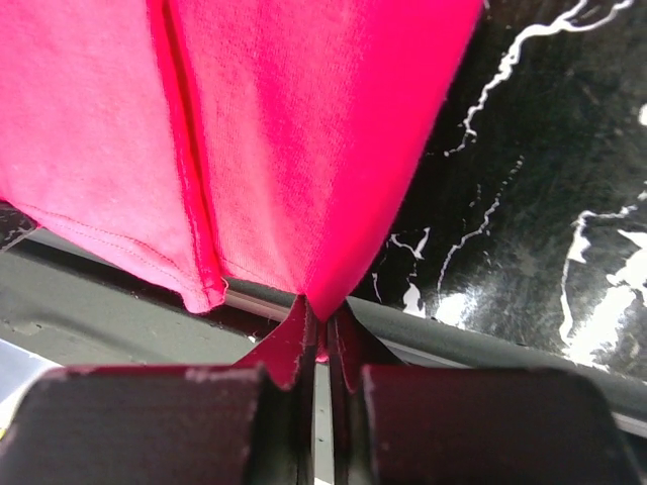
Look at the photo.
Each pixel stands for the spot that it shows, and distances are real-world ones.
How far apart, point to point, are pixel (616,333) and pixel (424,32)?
approx. 8.8 centimeters
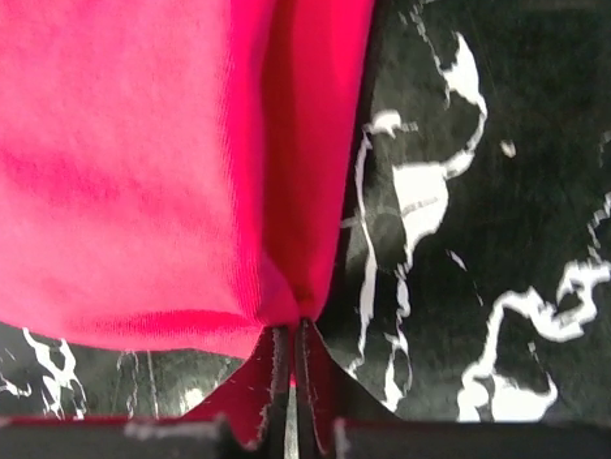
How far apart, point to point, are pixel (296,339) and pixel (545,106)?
approx. 7.7 centimeters
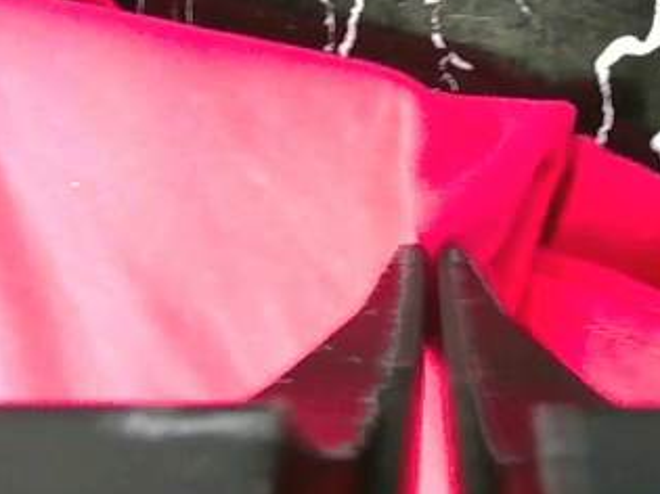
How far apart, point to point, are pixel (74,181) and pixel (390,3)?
approx. 8.8 centimeters
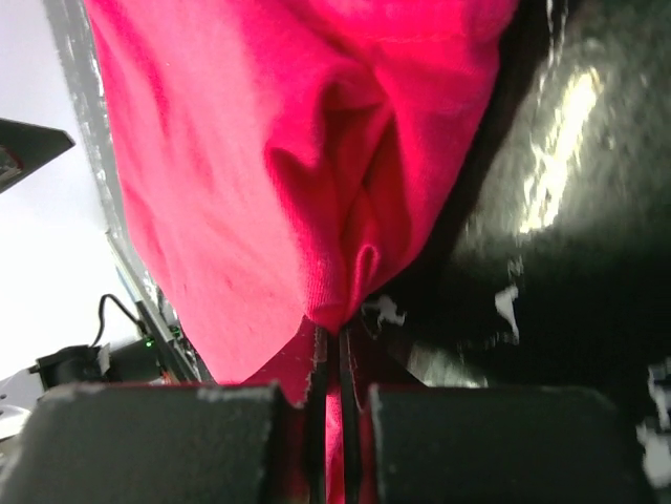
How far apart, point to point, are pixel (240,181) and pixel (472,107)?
approx. 8.8 centimeters
